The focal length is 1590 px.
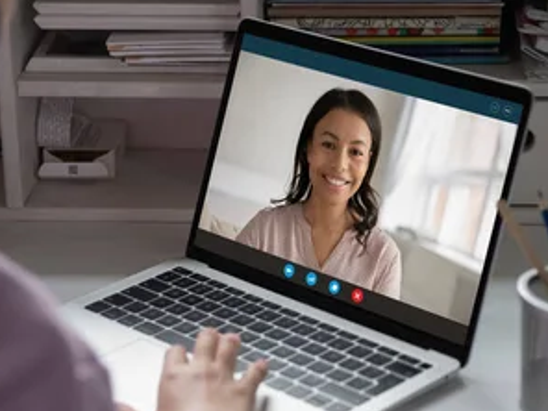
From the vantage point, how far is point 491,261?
4.44 ft

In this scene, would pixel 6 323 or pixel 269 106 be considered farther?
pixel 269 106

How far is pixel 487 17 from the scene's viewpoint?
64.1 inches

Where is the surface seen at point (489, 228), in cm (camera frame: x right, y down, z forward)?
(18, 2, 136)

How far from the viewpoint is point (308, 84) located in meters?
1.48

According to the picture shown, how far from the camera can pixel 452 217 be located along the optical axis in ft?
4.54

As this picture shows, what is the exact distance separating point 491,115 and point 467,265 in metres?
0.13

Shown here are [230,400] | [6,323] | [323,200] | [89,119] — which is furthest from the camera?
[89,119]

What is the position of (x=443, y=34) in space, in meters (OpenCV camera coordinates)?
(0.17, -0.18, 1.63)

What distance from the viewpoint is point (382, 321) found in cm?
140

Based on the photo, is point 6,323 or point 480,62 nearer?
point 6,323

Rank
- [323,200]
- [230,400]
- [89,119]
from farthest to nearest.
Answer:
[89,119]
[323,200]
[230,400]

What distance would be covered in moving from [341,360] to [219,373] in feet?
0.45

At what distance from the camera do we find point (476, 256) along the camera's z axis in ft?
4.48

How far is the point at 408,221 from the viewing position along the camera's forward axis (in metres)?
1.41

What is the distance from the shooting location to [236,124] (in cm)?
153

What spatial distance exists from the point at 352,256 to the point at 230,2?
35cm

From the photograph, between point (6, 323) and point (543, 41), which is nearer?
point (6, 323)

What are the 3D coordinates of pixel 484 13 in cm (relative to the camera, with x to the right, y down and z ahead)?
(22, -20, 163)

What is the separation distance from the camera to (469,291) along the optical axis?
1.36 metres

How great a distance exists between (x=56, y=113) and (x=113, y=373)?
1.61 feet

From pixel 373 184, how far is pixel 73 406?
2.05 ft

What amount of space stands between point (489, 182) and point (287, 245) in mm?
209
